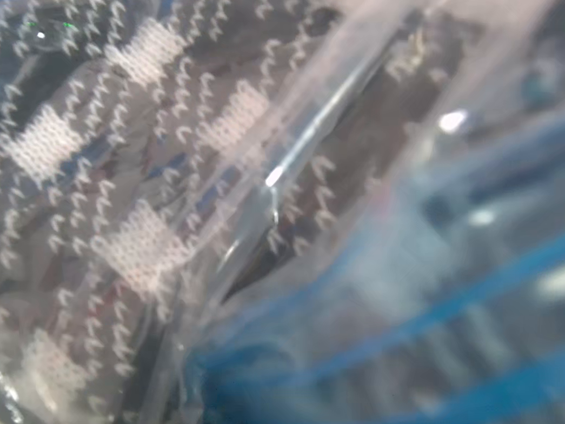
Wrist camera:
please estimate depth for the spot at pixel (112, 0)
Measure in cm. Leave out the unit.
10.2
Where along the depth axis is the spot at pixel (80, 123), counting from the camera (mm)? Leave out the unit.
91
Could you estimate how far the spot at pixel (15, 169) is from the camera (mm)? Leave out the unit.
86
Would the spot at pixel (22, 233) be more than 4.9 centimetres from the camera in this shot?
Yes
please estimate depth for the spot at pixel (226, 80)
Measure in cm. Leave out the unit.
10.1
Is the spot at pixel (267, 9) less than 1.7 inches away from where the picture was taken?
No
